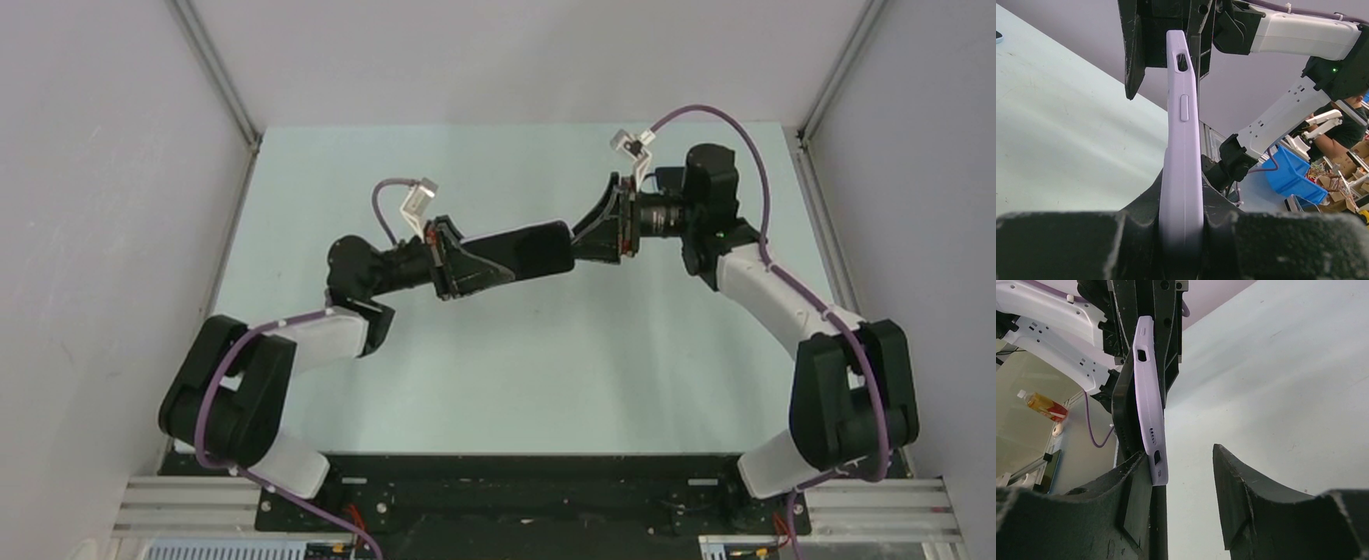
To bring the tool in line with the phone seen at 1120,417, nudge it left.
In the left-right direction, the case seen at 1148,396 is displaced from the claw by 20 millimetres left.
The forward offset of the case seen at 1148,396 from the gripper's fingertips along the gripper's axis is 13 millimetres.
